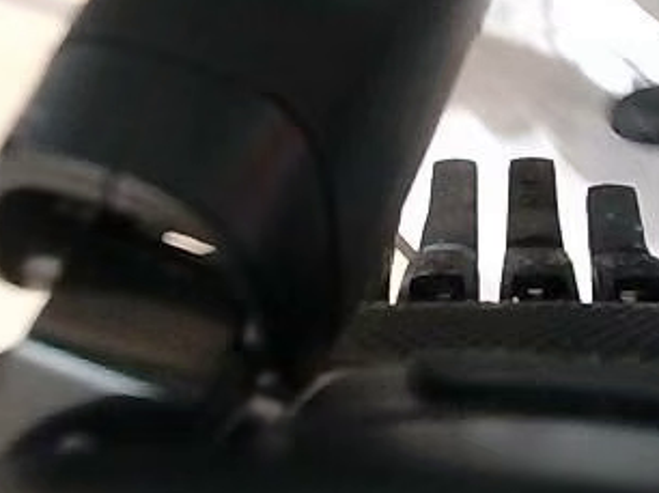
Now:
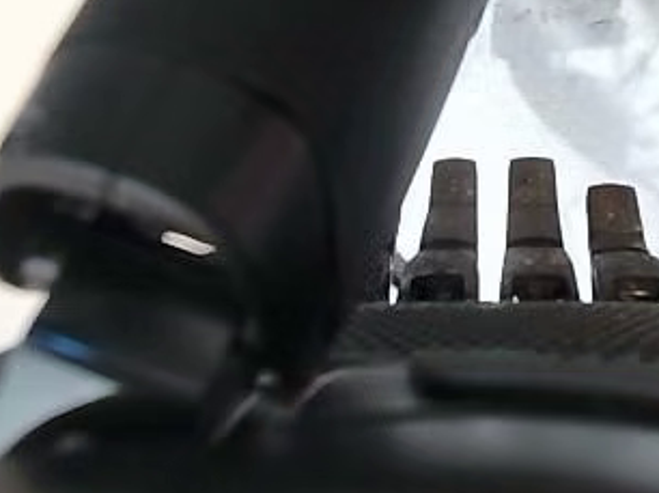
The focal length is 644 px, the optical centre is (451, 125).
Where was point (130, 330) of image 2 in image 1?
on the gripper
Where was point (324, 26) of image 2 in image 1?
on the gripper
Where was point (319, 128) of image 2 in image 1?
on the gripper
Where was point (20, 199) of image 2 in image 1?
on the gripper
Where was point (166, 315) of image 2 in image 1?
on the gripper
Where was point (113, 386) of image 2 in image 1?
on the gripper
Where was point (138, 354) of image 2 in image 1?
on the gripper
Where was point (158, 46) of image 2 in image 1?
on the gripper
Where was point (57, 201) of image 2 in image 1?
on the gripper
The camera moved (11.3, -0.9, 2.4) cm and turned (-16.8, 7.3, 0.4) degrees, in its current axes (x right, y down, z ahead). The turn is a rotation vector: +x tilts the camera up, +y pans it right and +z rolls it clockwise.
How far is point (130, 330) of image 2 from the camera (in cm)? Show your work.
Match in image 1: it moves with the camera, so can't triangulate
Estimated depth ~ 5.2 cm
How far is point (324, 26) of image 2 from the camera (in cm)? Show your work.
Match in image 1: it moves with the camera, so can't triangulate
Estimated depth ~ 5.7 cm
